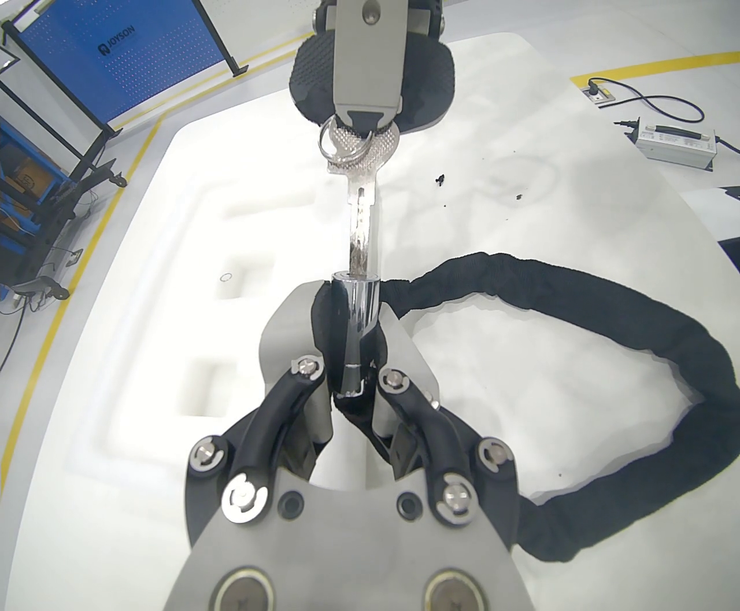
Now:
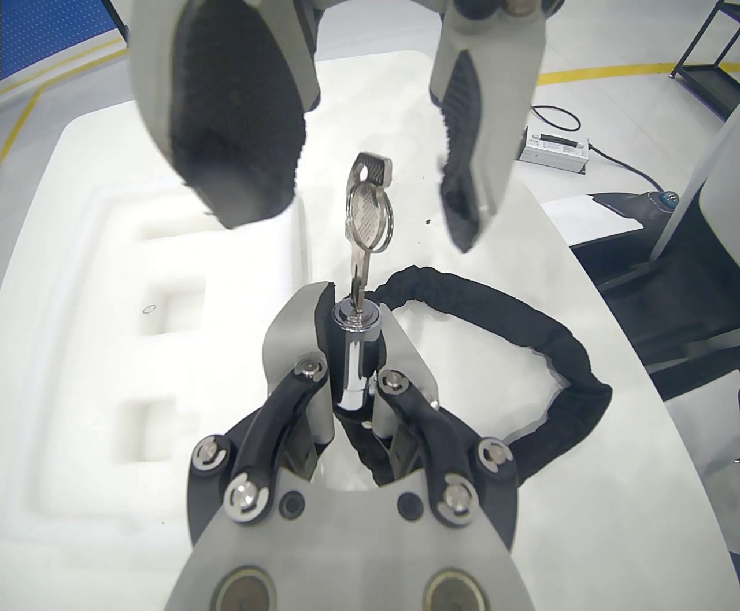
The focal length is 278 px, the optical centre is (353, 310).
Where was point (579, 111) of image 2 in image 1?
[702, 101]
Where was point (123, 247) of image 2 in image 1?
[211, 225]
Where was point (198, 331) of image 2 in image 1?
[265, 300]
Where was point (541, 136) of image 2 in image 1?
[656, 128]
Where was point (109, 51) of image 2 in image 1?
[218, 81]
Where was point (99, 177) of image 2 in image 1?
[199, 171]
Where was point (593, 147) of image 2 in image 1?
[721, 140]
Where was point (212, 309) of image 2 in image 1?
[279, 280]
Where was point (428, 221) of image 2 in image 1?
[519, 195]
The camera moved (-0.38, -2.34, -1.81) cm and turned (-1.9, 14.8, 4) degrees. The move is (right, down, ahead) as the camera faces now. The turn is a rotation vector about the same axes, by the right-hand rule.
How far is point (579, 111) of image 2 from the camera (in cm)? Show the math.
In image 1: (702, 101)
Lens distortion: too large to triangulate
Estimated depth ≈ 121.6 cm
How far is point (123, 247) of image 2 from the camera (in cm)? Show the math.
In image 1: (211, 225)
Lens distortion: too large to triangulate
Estimated depth ≈ 24.5 cm
